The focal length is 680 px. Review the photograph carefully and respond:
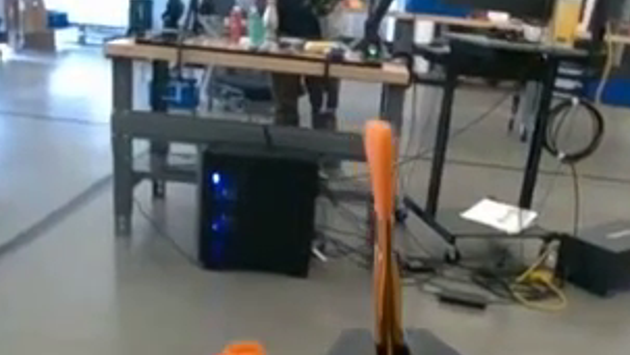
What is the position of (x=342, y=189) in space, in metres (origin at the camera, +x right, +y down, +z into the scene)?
(0.123, 0.061, 3.052)

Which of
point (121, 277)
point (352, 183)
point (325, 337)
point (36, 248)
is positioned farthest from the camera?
point (352, 183)

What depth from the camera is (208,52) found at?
2.75 m

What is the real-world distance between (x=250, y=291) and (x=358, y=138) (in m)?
0.75

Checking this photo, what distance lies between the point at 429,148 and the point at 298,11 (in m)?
1.37

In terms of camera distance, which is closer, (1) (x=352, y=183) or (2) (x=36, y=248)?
(2) (x=36, y=248)

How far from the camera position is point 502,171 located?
14.075 ft

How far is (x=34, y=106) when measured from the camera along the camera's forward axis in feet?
16.93

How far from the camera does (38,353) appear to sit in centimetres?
204.4

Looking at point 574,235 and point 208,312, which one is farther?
point 574,235

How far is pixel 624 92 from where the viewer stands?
600.9 cm

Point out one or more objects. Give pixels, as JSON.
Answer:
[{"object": "paintbrush", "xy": [381, 266]}]

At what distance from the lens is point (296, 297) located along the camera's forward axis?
8.401 feet

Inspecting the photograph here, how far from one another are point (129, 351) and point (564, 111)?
2.00m

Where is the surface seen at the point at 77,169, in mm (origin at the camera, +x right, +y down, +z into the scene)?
(-1335, -40, 3885)

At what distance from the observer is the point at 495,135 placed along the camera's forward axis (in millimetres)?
5212

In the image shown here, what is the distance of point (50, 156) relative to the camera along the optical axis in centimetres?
406.6

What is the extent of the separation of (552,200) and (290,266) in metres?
1.86
